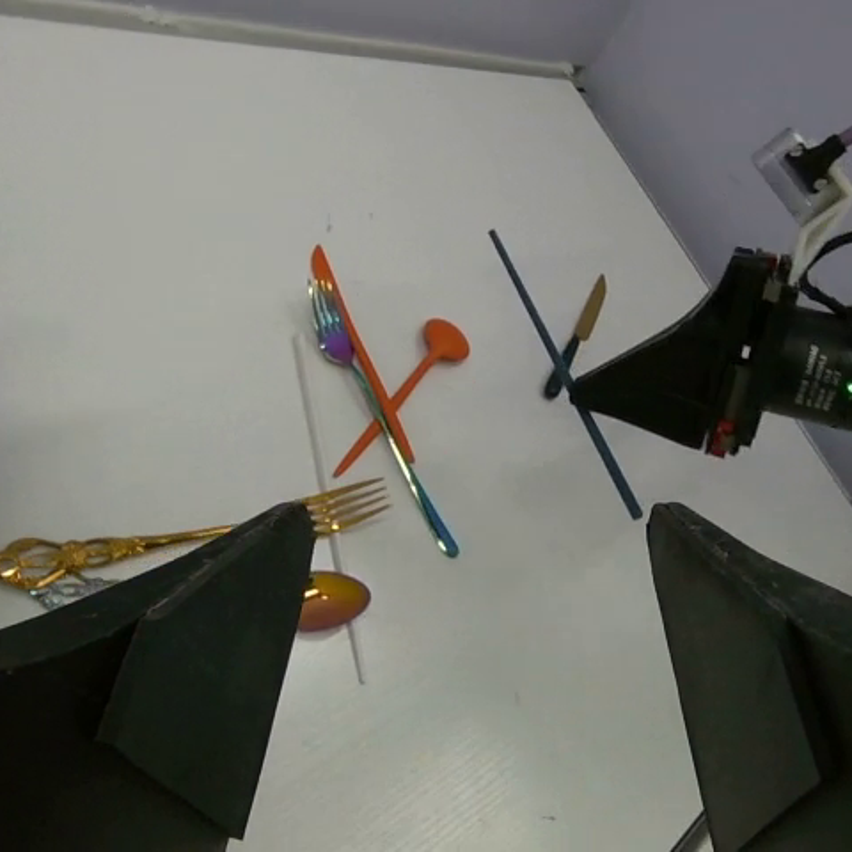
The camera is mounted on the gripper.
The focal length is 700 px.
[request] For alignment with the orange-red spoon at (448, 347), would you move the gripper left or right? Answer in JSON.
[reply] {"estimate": "left"}
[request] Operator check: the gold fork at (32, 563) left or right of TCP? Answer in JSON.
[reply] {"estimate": "left"}
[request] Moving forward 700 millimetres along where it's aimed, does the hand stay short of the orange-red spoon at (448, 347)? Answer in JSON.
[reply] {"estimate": false}
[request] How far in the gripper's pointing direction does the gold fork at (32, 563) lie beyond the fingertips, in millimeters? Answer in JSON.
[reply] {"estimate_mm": 79}
